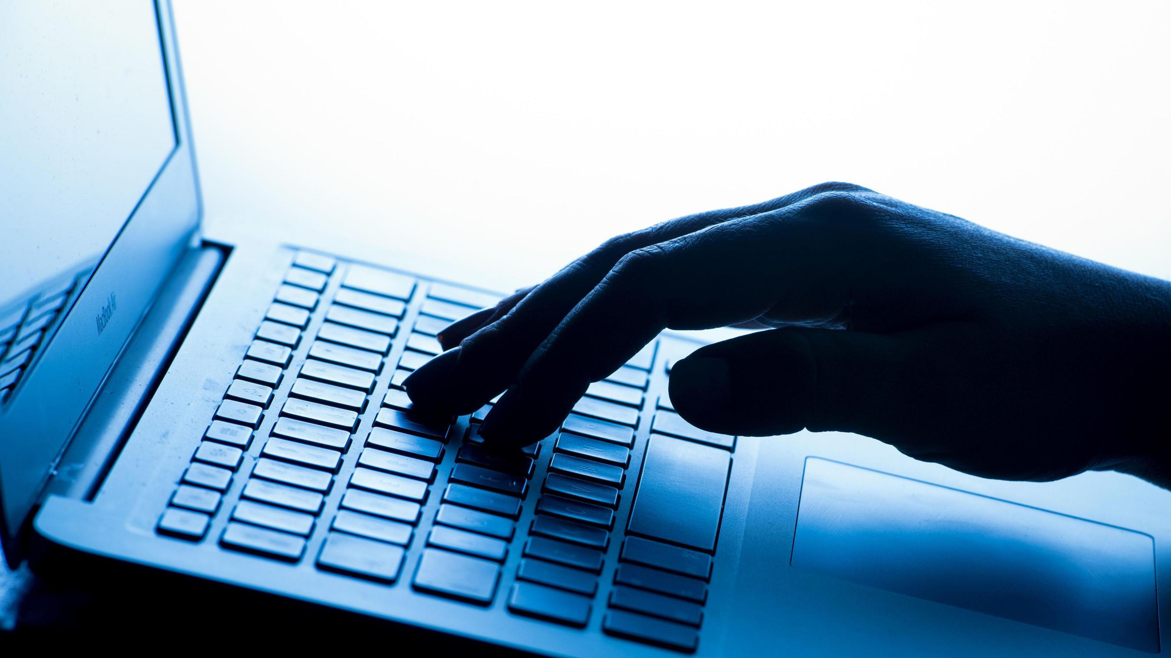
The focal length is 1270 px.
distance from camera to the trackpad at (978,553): 25.8 centimetres
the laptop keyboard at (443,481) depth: 24.6 centimetres
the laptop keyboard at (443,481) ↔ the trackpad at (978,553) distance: 10.9 centimetres
